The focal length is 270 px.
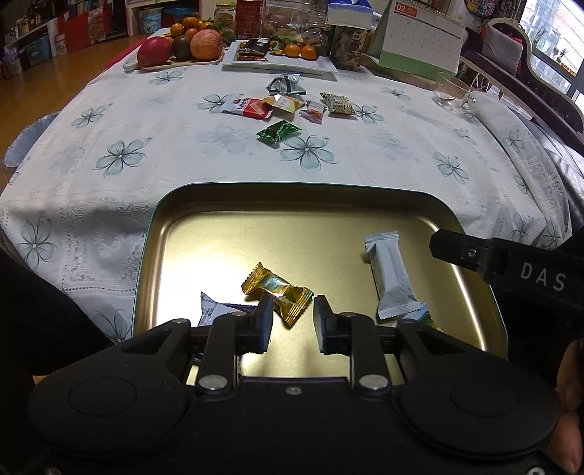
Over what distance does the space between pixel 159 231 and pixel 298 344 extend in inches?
6.23

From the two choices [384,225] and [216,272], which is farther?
[384,225]

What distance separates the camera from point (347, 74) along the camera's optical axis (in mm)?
568

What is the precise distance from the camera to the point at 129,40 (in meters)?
1.613

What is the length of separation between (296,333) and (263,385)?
0.509 feet

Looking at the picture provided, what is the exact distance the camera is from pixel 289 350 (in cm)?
20.1

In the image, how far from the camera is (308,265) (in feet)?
0.811

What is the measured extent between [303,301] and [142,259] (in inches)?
5.23

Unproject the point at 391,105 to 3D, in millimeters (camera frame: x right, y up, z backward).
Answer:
(202, 281, -500)

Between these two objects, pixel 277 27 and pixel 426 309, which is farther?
pixel 277 27

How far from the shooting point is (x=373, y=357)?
72 millimetres

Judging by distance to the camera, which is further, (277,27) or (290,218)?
(277,27)

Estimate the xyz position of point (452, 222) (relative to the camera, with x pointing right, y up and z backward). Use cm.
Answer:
(18.0, 1.8, -27.6)

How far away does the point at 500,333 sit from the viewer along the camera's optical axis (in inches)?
7.66

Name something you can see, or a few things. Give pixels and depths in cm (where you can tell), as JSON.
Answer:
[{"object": "desk calendar", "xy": [419, 37], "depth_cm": 51.2}, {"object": "white plate", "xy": [277, 60]}, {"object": "grey-white bar", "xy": [392, 277], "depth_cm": 22.8}, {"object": "white packet", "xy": [214, 311]}, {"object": "gold-wrapped snack", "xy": [281, 294], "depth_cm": 21.0}, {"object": "fruit board", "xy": [177, 64], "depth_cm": 48.4}]

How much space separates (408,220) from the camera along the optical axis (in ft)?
0.980

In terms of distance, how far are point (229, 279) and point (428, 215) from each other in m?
0.237

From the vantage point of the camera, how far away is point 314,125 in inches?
15.59
